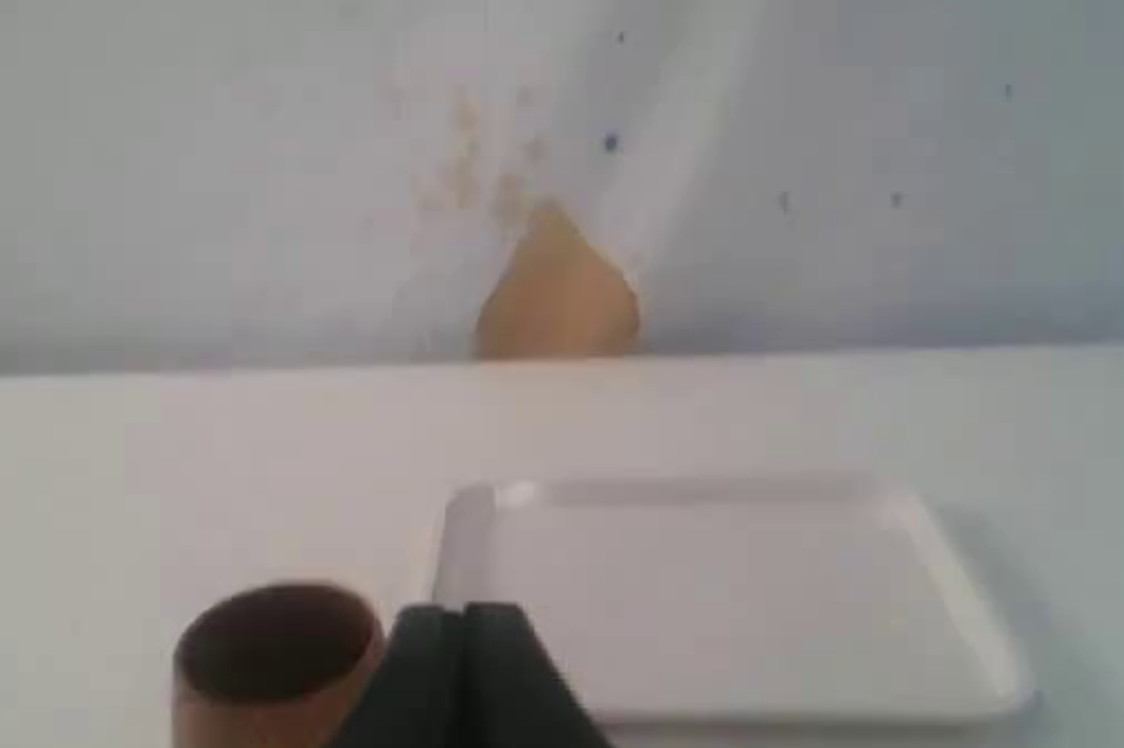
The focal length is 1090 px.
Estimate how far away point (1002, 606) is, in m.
0.458
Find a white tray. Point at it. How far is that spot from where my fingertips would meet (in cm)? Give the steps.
Where the fingertips would meet: at (458, 665), depth ~ 12.0 cm
White tray: at (684, 599), depth ~ 47.4 cm
Forward = object depth - fingertip depth = 47.4 - 12.0 = 35.4 cm
Right of the fingertips ~ 10.3 cm
Down from the fingertips ~ 6.6 cm
Straight-line distance = sqrt(forward**2 + right**2 + down**2) = sqrt(35.4**2 + 10.3**2 + 6.6**2) = 37.5 cm
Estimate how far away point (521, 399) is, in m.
0.683
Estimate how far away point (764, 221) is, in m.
0.723
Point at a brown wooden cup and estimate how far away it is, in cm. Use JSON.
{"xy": [274, 666], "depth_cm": 37.4}
